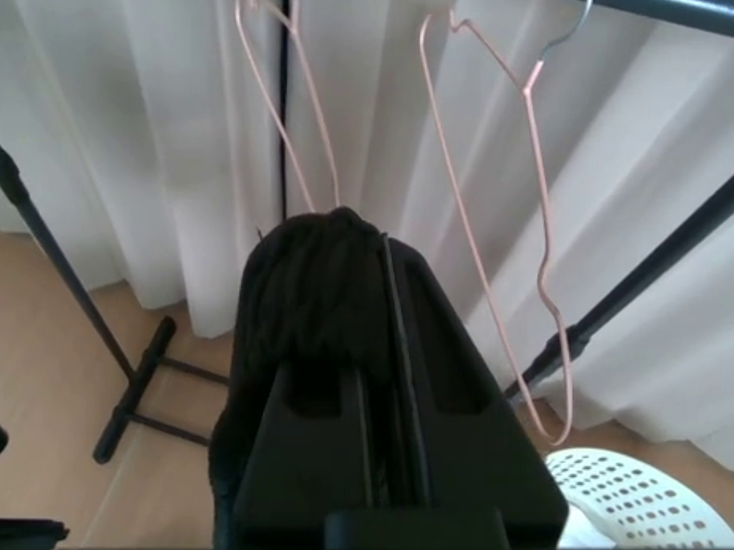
Give me the depth of point (99, 322). In feet, please. Roughly is fine. Tell me briefly.
Answer: Point (99, 322) lies at roughly 3 ft from the camera.
Give me the depth of point (718, 476). In feet, please. Roughly is fine. Tell me briefly.
Answer: Point (718, 476) lies at roughly 5 ft from the camera.
Give me the depth of point (495, 241). In feet, please. Roughly is fine. Tell me briefly.
Answer: Point (495, 241) lies at roughly 3 ft from the camera.
Give me the depth of point (13, 255). In feet, please. Roughly is fine. Tell me briefly.
Answer: Point (13, 255) lies at roughly 5 ft from the camera.
Give me the depth of point (160, 346). In feet, please. Roughly is fine. Tell me briefly.
Answer: Point (160, 346) lies at roughly 5 ft from the camera.
Give me the depth of point (466, 21). In feet, please. Roughly is fine. Tell me briefly.
Answer: Point (466, 21) lies at roughly 2 ft from the camera.
Looking at this photo, what's the depth of point (151, 268) in feet? Roughly is fine. Tell me briefly.
Answer: The camera depth at point (151, 268) is 4 ft.
